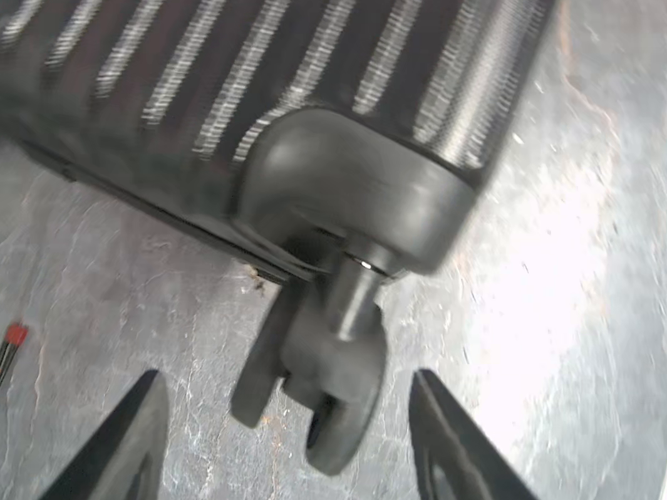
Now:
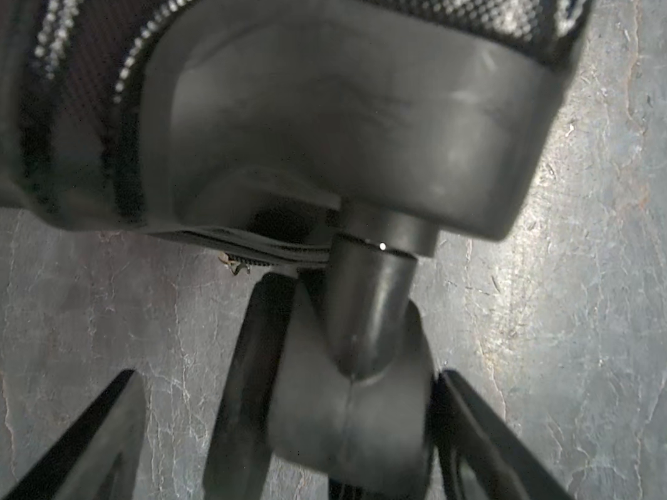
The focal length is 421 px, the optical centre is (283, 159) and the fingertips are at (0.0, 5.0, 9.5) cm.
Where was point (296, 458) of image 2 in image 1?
[296, 370]
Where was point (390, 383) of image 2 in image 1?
[359, 344]
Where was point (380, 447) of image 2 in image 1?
[347, 376]
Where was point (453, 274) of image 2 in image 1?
[431, 340]
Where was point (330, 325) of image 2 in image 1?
[327, 304]
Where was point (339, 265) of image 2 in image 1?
[338, 271]
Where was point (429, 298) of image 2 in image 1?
[407, 356]
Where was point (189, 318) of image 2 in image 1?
[204, 329]
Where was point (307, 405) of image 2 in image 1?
[306, 342]
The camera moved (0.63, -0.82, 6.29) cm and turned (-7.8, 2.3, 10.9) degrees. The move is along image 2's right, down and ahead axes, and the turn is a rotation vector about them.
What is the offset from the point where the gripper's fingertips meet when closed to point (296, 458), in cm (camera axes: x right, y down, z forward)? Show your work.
Same point in image 1: (296, 370)
Lens distortion: small
Without the rotation = (296, 370) rotated by (7.8, -2.3, -10.9) degrees = (311, 298)
Parallax in y = 298 - 458 = -160 px
Pixels from centre = 298 - 159 = 139 px
Depth = (focal length * move down - pixels from centre * move ahead) / parallax = (421 * (-0.82) - 139 * 6.29) / (-160) = (-345.22 - 874.31) / (-160) = -1219.53 / (-160) = 7.6 cm
Right of the camera ≈ 0.2 cm
Down from the camera ≈ 5.1 cm
From the fingertips = (right, down, depth) - fingertips = (0.2, 5.1, 7.6) - (0.0, 5.0, 9.5) = (0.2, 0.1, -1.9) cm
Between the fingers? yes
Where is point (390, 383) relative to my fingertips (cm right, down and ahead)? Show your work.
Same point in image 1: (359, 344)
Lens distortion: small
Without the rotation = (359, 344) rotated by (7.8, -2.3, -10.9) degrees = (365, 263)
Parallax in y = 263 - 383 = -120 px
Pixels from centre = 263 - 159 = 104 px
Depth = (focal length * move down - pixels from centre * move ahead) / parallax = (421 * (-0.82) - 104 * 6.29) / (-120) = (-345.22 - 654.16) / (-120) = -999.38 / (-120) = 8.3 cm
Right of the camera ≈ 2.1 cm
Down from the camera ≈ 4.1 cm
From the fingertips = (right, down, depth) - fingertips = (2.1, 4.1, 8.3) - (0.0, 5.0, 9.5) = (2.1, -0.9, -1.2) cm
Between the fingers? maybe
